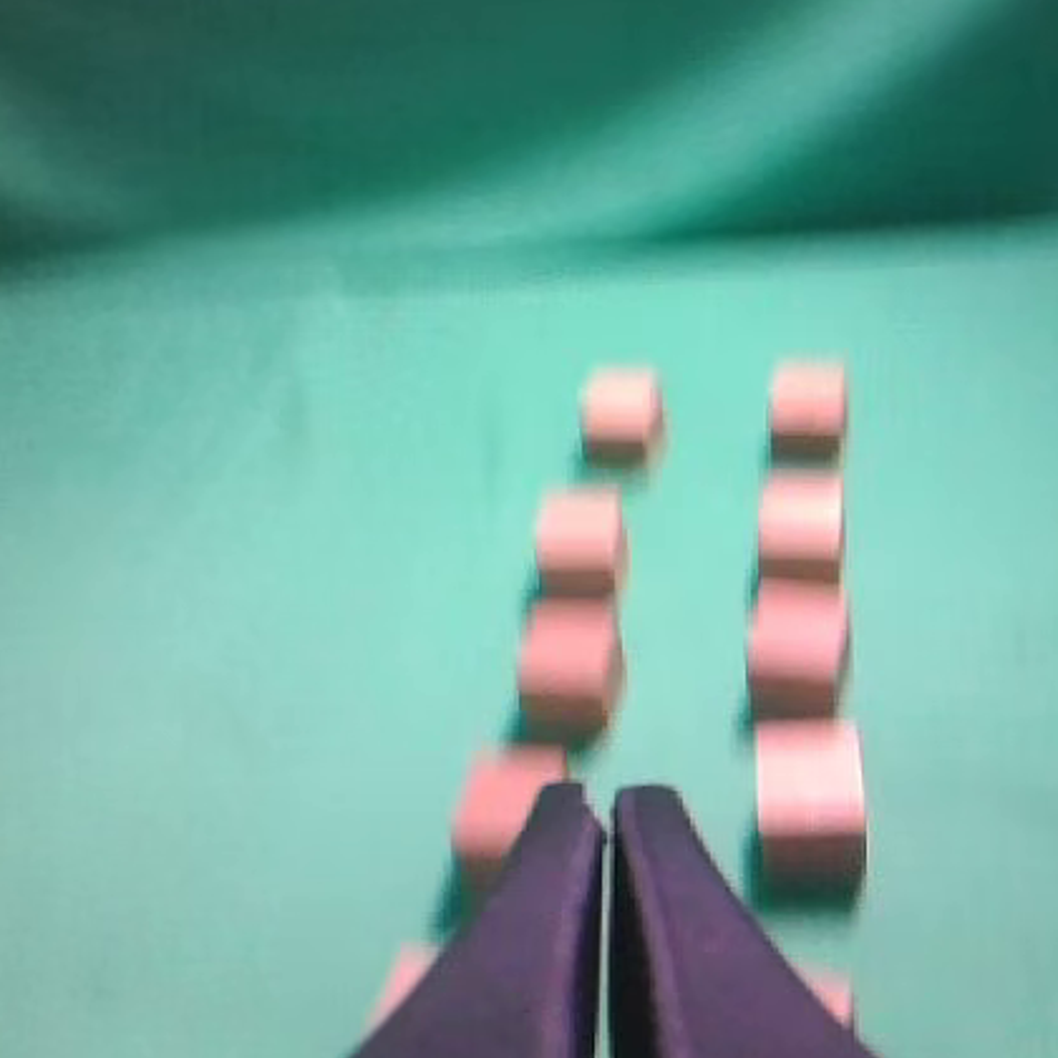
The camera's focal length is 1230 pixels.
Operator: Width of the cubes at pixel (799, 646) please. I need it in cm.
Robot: Approximately 3.0 centimetres
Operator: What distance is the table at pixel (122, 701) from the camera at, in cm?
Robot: Approximately 44.6 centimetres
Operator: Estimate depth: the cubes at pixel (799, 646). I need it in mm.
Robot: Approximately 395 millimetres
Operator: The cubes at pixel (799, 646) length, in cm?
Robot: Approximately 4.3 centimetres
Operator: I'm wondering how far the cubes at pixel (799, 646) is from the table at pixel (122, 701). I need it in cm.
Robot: Approximately 24.2 centimetres
